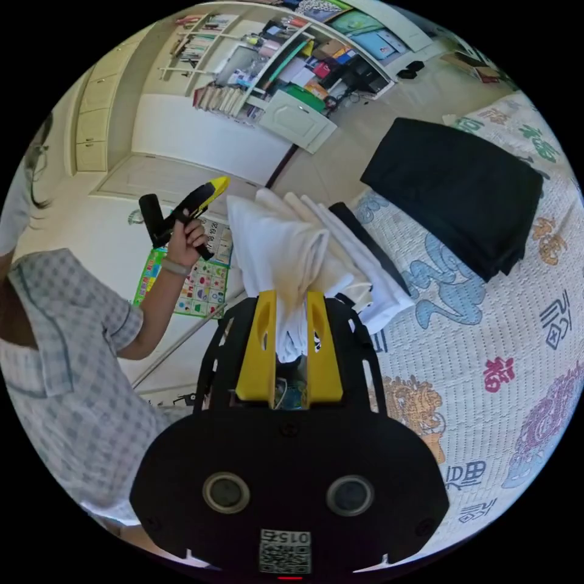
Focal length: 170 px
Tell me how far into the scene point (345, 423) sits, measured from the camera.
A: 311 millimetres B: 163 millimetres C: 45 millimetres D: 85 millimetres

C: 45 millimetres

If I drew a straight line from point (359, 421) to point (225, 424), how long would it be?
A: 11 millimetres B: 22 millimetres C: 44 millimetres

C: 44 millimetres

What's the z-distance of point (291, 440) from the camera?
A: 41 millimetres B: 11 millimetres C: 77 millimetres D: 22 millimetres

A: 41 millimetres

Find the depth of point (261, 431).
A: 43 millimetres B: 183 millimetres C: 21 millimetres D: 89 millimetres

A: 43 millimetres

